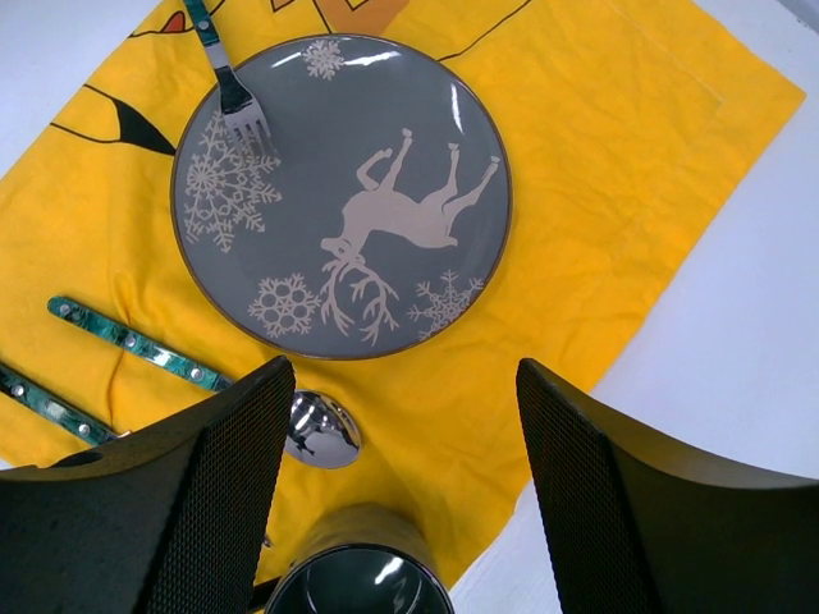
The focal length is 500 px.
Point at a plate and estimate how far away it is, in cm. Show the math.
Pixel: (346, 242)
Opposite edges: (172, 196), (509, 196)
Size in pixels = 509 - 172 = 337 px
Real size ≈ 21.1 cm
Depth = focal length * real size / size in pixels = 500 * 21.1 / 337 = 31.3 cm
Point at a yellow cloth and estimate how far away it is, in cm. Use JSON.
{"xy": [635, 114], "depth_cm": 35.3}
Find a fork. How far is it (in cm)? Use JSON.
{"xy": [243, 114], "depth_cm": 32.1}
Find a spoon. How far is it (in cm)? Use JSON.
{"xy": [323, 434], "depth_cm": 29.2}
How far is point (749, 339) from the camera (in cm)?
34.1
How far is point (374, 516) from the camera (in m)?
0.282
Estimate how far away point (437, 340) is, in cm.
32.3
